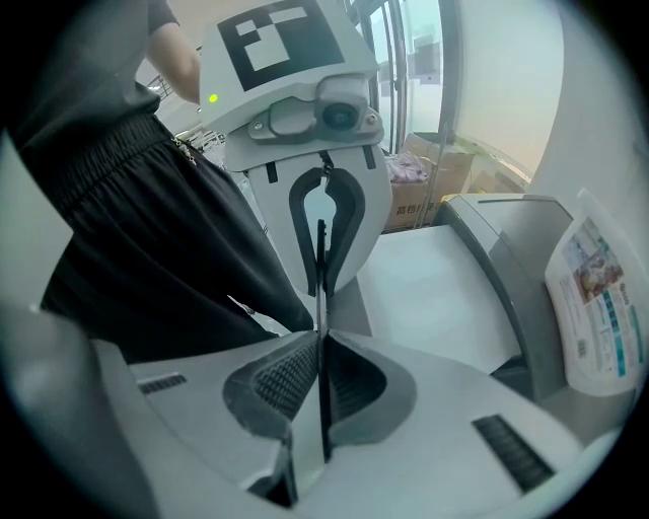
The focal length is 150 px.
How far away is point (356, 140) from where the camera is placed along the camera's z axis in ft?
0.323

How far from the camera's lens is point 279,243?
0.116 meters

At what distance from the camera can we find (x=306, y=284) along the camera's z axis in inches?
4.87

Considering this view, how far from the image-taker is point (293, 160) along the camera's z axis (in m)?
0.103

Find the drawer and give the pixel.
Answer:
(435,295)

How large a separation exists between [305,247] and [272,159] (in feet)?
0.240

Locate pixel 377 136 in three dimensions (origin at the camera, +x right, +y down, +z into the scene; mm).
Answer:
(42, -95, 98)

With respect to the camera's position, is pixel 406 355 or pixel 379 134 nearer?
pixel 406 355

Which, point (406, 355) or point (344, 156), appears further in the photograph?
point (344, 156)

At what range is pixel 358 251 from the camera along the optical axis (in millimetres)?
121

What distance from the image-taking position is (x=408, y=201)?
2.989 feet

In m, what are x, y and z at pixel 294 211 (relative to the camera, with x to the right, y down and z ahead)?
(-0.023, -0.035, 0.113)

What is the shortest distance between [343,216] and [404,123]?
2.224 meters

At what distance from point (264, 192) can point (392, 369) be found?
129 millimetres

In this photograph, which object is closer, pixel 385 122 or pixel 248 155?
pixel 248 155

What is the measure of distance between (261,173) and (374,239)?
10.3cm

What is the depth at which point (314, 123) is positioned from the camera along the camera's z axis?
8.7 centimetres

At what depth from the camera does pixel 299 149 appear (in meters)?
0.100
